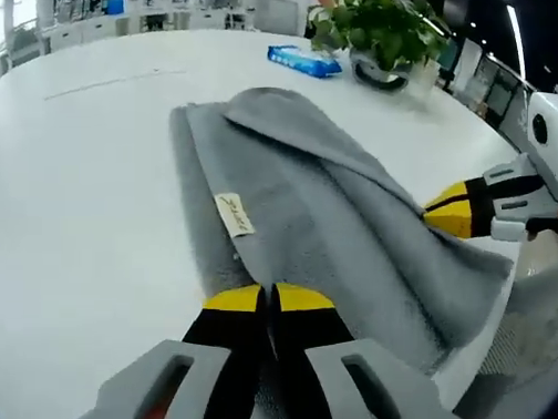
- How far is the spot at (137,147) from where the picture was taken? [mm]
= 197
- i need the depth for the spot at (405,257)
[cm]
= 14.8
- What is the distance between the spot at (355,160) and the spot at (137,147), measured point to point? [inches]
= 8.2
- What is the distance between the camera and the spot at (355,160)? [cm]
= 20.0
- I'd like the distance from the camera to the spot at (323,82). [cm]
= 44.7
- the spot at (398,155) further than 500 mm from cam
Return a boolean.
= false
